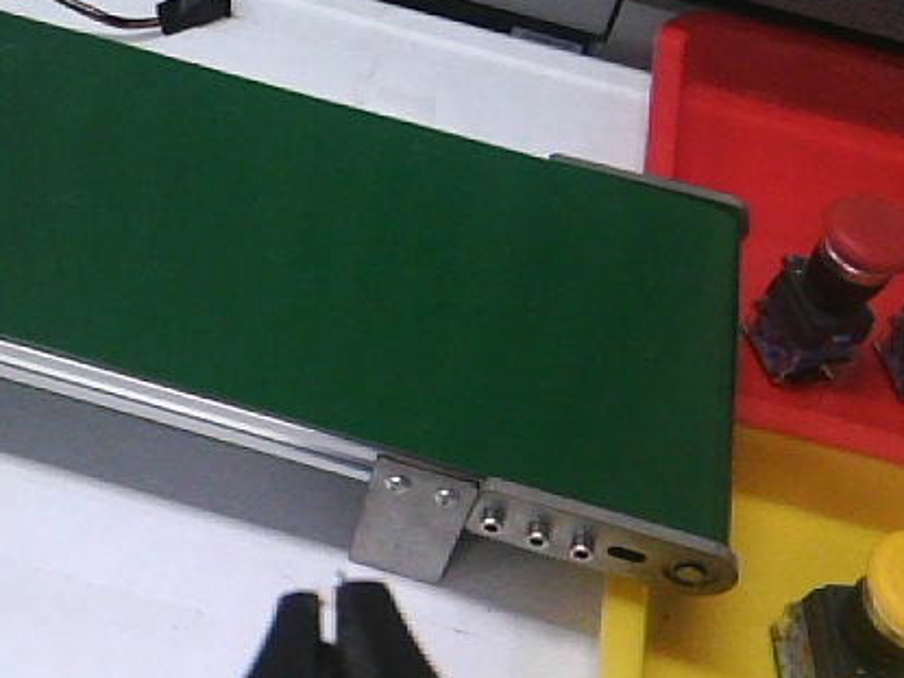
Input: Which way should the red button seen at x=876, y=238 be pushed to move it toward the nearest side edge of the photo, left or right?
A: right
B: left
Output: A
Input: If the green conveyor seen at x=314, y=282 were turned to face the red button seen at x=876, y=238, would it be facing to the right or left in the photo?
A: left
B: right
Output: B
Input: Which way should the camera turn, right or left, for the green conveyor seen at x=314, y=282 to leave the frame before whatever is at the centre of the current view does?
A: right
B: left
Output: A
